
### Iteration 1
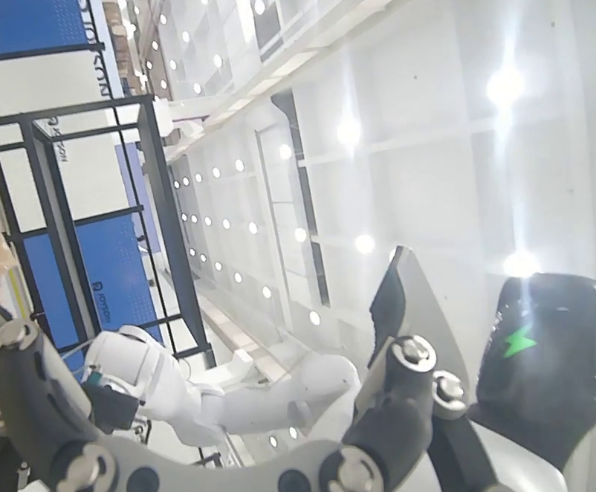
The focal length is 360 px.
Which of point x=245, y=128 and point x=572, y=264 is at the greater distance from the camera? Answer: Farther: point x=245, y=128
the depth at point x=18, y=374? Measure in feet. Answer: 0.2 ft.
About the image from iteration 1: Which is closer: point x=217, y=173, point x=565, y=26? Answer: That would be point x=565, y=26.
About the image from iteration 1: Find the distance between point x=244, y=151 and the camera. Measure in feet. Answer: Depth: 20.9 ft.

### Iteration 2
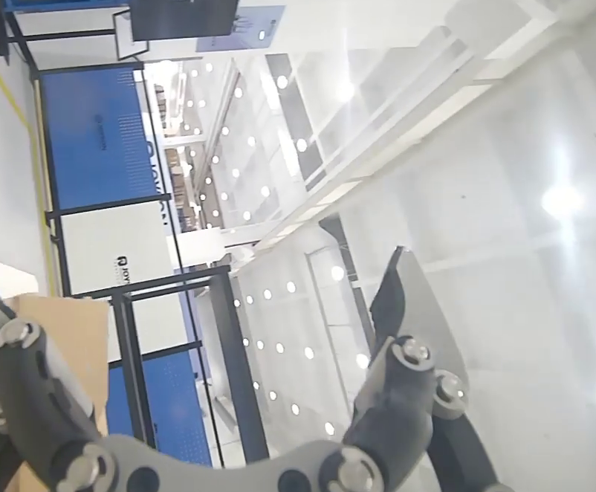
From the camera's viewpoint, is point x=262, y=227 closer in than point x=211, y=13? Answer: No.

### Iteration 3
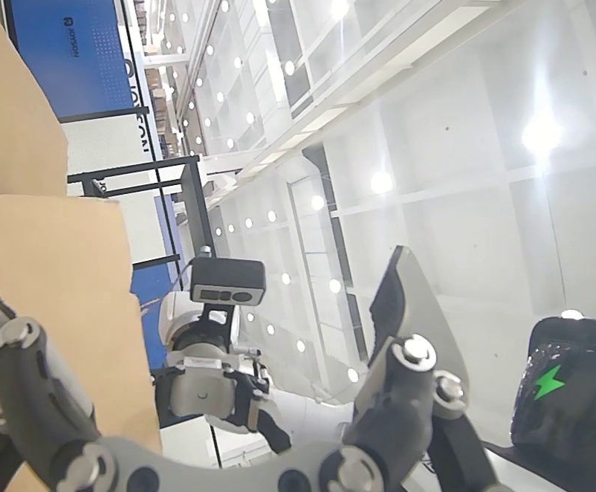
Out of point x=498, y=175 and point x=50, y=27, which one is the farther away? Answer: Point x=498, y=175, I'd say.
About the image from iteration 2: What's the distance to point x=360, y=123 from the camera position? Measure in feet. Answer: About 17.1 ft.
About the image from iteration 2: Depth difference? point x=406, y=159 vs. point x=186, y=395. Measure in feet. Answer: Estimated 8.2 ft.
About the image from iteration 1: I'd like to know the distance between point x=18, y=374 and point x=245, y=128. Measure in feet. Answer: Best guess: 21.7 ft.
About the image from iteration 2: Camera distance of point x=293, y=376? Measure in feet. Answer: The depth is 21.4 ft.
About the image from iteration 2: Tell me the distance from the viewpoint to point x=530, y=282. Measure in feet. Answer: Looks like 14.9 ft.
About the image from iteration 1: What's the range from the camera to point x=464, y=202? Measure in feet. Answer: Roughly 15.4 ft from the viewpoint.
